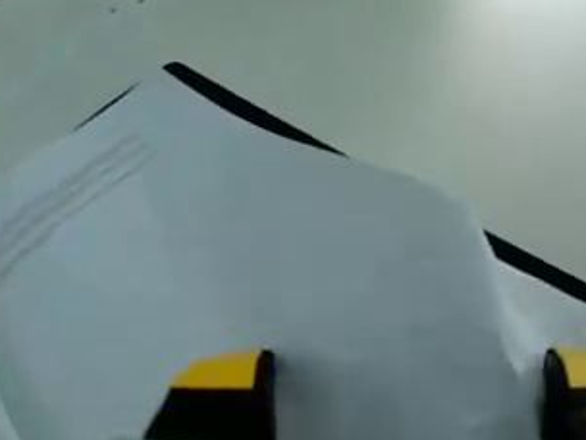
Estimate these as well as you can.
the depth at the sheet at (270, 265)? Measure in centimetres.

15.6 cm.

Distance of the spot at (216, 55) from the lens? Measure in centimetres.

27.1 cm.

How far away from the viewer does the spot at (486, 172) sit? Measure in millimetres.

174 mm.

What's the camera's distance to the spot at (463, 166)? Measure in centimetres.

17.9 cm.

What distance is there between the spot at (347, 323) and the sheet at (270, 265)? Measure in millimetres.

38 mm.

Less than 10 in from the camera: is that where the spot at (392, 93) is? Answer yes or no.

Yes.

